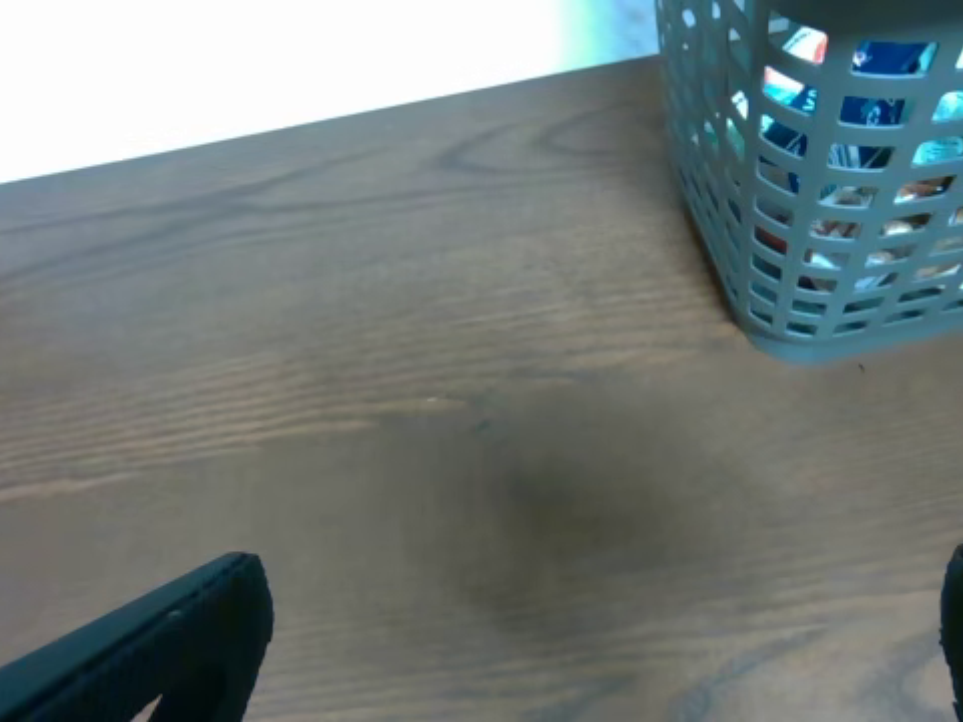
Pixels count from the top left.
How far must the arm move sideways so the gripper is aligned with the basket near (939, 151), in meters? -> right: 0.151 m
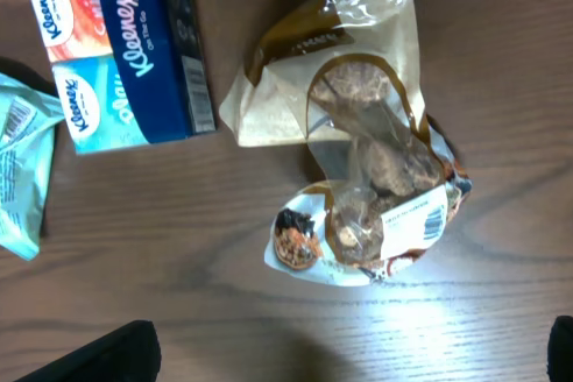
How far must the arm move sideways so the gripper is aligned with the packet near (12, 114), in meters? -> left: 0.215 m
